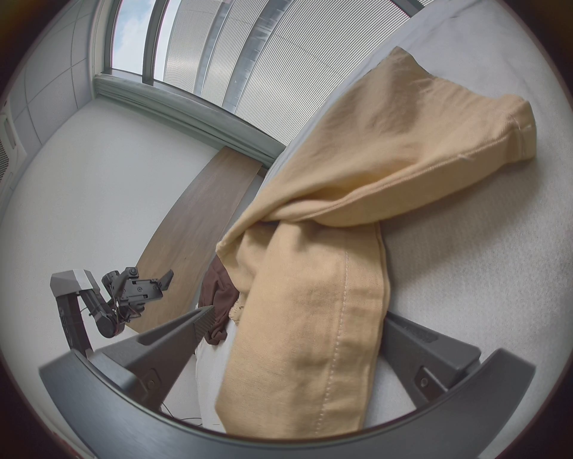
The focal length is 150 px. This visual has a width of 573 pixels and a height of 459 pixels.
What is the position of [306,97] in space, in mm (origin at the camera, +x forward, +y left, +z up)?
(877, -147, 926)

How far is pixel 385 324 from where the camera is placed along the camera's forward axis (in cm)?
6.0

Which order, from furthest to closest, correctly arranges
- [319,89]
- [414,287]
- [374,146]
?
[319,89] → [374,146] → [414,287]

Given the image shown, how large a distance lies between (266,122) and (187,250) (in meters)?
1.113

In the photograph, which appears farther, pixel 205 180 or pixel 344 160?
pixel 205 180

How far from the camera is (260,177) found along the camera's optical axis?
4.223 feet

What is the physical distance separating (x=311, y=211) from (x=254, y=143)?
51.28 inches

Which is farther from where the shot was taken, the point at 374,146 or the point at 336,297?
the point at 374,146

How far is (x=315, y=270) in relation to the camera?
0.249 feet

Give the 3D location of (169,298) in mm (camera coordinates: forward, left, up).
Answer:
(685, 639, -374)

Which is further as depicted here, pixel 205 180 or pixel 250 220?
pixel 205 180

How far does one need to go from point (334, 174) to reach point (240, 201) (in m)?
1.082

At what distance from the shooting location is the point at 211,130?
108.3cm

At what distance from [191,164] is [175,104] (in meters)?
0.559

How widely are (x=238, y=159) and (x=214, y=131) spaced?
1.041 ft

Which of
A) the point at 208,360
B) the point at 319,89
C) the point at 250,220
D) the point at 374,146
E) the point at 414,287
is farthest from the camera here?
the point at 319,89

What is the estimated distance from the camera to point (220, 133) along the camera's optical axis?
1104 mm

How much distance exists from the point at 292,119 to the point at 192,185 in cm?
89.5

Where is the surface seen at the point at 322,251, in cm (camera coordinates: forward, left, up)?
(8.5, -2.1, -1.2)

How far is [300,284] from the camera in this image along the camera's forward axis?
0.071 metres

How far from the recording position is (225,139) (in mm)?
1145

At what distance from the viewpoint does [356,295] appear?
2.58 inches

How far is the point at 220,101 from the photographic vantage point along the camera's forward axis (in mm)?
1003
